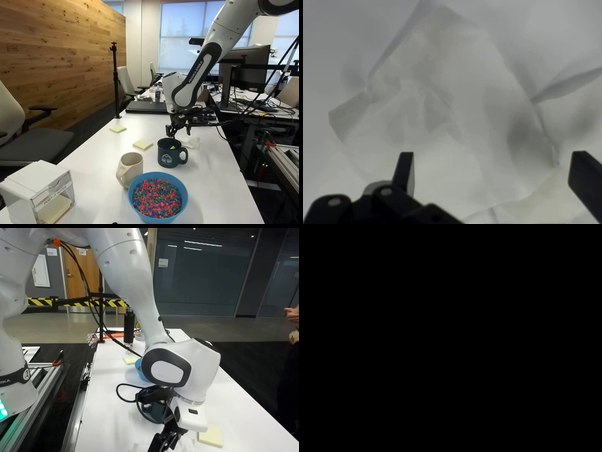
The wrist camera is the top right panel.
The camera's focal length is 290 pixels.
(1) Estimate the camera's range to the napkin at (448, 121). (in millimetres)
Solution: 194
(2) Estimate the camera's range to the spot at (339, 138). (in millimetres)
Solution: 215
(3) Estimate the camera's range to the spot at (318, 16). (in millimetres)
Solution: 194
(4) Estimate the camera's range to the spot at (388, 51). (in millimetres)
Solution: 191
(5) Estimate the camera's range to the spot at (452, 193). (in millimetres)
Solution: 208
